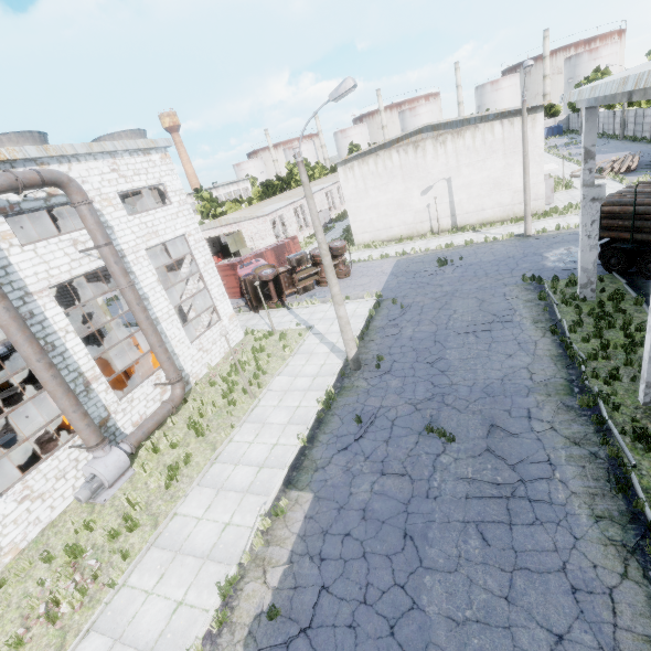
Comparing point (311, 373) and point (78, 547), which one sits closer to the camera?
point (78, 547)

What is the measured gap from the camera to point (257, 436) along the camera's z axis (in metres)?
13.2

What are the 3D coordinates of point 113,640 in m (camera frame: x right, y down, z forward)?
(-4.78, 7.10, 8.11)

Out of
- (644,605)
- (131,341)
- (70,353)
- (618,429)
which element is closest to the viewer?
(644,605)

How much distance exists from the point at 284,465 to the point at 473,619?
649cm

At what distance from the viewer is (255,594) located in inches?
322

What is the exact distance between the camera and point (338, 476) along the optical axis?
1056 cm

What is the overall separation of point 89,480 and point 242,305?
16966 mm

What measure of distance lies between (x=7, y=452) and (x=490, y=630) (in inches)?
553

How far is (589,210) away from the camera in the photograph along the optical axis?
542 inches

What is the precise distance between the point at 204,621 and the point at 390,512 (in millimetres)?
4788

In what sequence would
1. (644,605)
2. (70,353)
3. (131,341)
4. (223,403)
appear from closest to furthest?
(644,605)
(70,353)
(223,403)
(131,341)

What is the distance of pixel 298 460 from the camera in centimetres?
1156

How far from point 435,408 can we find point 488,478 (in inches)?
123

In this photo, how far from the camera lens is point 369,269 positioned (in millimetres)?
27736

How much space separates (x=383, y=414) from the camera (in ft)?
40.8

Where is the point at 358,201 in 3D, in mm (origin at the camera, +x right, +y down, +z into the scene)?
(3088, -11673, 33024)

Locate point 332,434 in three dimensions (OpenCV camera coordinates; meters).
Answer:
(0.26, 3.75, 12.23)

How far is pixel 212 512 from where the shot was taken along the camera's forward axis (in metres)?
10.6

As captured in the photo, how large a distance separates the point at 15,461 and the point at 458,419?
16807 millimetres

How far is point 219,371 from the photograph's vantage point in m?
18.9

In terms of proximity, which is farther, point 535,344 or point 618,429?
point 535,344

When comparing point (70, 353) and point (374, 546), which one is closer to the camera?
point (374, 546)
